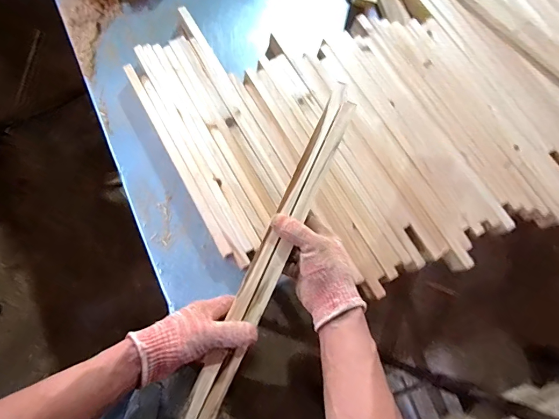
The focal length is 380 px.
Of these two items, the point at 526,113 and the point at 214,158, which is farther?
the point at 526,113

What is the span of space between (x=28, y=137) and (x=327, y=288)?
4.449 ft

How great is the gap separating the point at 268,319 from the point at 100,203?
2.384 feet

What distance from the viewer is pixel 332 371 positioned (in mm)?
424

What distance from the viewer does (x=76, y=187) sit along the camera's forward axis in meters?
1.33

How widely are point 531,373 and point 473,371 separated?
0.603ft

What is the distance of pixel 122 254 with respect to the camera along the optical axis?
1.28m

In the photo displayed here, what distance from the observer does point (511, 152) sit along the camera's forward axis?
810 mm

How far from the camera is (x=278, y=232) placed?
18.99 inches

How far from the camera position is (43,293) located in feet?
4.05

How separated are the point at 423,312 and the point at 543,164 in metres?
0.76

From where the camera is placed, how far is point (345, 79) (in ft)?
2.65

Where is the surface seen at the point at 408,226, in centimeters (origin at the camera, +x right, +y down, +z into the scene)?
(23.2, 3.0, 75.1)

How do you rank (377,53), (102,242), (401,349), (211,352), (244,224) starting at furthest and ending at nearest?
1. (401,349)
2. (102,242)
3. (377,53)
4. (244,224)
5. (211,352)

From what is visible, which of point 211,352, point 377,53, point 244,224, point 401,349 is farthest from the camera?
point 401,349

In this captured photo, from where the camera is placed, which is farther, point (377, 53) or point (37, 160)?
point (37, 160)

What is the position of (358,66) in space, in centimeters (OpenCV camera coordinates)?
(16.0, -30.1, 81.8)

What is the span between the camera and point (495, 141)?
813 millimetres

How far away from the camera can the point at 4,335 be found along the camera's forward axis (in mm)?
1222

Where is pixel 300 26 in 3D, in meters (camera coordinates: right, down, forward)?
(0.041, -0.415, 0.856)

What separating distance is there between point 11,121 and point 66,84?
0.25m

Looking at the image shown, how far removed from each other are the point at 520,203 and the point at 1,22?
1.74 m
